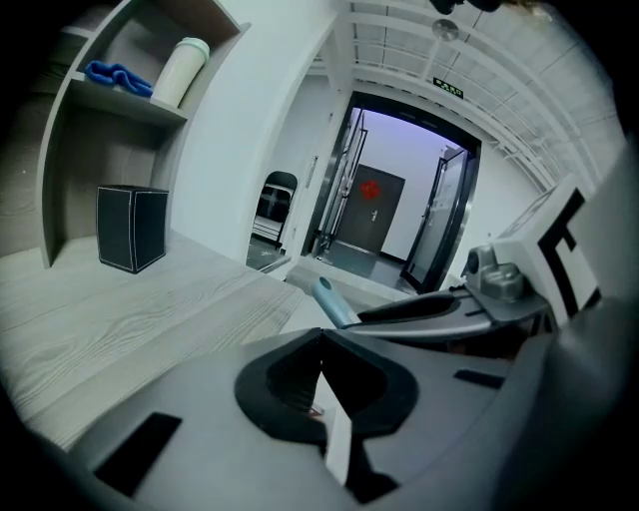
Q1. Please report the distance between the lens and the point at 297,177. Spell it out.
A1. six feet

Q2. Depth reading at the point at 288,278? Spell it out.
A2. six feet

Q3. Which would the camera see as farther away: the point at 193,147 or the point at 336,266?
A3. the point at 336,266

